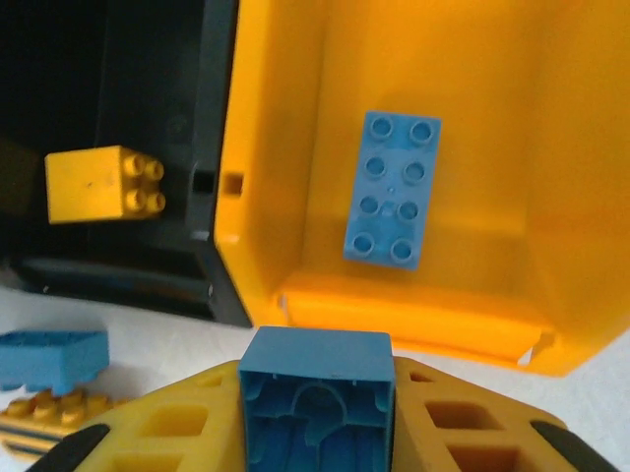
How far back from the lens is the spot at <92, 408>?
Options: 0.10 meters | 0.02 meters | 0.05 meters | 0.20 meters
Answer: 0.20 meters
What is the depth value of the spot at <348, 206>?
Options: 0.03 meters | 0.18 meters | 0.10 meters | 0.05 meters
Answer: 0.18 meters
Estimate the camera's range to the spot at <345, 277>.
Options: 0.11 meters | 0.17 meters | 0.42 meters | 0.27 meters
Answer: 0.17 meters
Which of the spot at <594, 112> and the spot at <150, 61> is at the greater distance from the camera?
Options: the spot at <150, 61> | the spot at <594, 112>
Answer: the spot at <150, 61>
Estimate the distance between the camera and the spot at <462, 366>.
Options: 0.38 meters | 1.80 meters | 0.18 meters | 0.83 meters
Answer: 0.18 meters
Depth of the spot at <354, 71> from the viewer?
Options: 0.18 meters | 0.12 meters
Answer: 0.18 meters
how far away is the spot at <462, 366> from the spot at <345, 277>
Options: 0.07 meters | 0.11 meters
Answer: 0.07 meters
